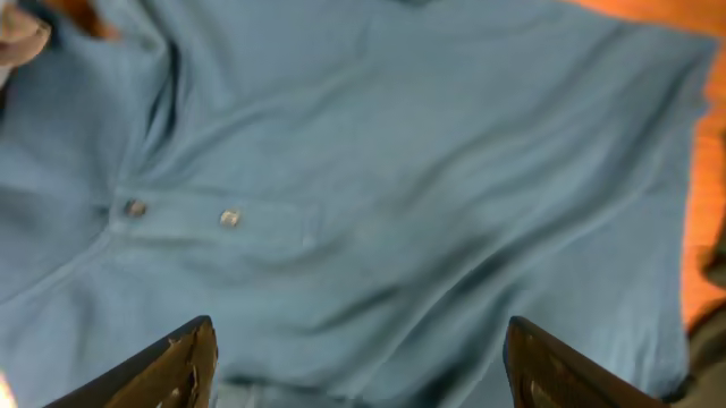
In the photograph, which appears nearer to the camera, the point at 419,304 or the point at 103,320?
the point at 103,320

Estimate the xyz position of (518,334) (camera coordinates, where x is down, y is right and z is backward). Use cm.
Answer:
(3.1, 3.7, -8.8)

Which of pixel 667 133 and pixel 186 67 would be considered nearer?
pixel 186 67

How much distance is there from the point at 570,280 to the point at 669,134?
235 mm

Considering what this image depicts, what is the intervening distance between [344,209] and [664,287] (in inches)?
16.35

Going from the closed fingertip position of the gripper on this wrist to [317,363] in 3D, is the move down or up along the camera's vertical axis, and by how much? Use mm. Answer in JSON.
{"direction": "down", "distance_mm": 94}

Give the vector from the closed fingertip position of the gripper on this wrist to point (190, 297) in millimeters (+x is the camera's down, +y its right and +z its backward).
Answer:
(33, -124, -168)

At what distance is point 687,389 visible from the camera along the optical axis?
1.473ft

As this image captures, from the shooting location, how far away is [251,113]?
10.97 inches

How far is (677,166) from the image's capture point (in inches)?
17.72

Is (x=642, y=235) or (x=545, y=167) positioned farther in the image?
(x=642, y=235)

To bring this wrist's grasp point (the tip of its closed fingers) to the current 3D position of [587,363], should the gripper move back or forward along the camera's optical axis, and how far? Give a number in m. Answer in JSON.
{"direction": "back", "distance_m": 0.026}

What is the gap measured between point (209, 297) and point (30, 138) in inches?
6.01

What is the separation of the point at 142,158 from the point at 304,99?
0.125 metres

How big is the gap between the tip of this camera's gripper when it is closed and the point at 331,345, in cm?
22.0

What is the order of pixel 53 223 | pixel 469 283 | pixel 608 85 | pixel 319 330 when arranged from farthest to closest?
pixel 608 85, pixel 469 283, pixel 319 330, pixel 53 223

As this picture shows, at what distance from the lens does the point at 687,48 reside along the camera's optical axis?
458 millimetres

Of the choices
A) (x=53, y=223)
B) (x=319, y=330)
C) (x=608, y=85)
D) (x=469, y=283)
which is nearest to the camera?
(x=53, y=223)

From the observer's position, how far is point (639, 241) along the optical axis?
426 millimetres

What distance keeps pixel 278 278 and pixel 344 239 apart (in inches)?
2.37

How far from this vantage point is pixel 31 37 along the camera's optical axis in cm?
20.5

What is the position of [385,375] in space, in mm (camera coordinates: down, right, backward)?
(147, 18, -315)

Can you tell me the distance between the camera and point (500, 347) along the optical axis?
357mm

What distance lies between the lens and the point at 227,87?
27.3 cm

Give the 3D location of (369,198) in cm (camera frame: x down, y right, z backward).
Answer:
(-0.5, 0.4, -31.1)

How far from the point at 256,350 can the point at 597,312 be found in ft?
1.183

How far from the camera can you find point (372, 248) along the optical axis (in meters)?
0.312
